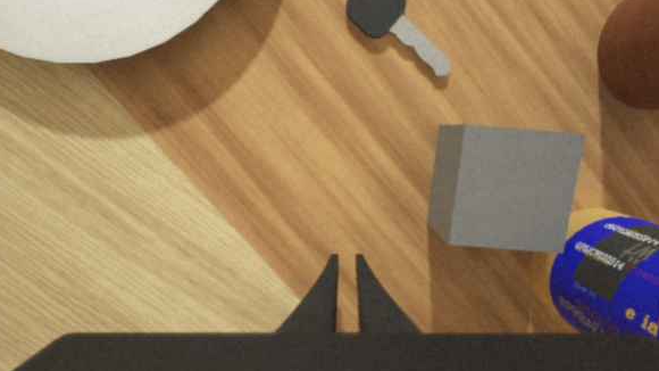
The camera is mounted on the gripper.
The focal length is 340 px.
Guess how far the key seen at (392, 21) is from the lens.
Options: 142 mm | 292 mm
142 mm
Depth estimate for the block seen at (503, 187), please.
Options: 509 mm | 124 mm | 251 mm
124 mm
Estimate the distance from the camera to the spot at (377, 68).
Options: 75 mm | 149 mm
149 mm
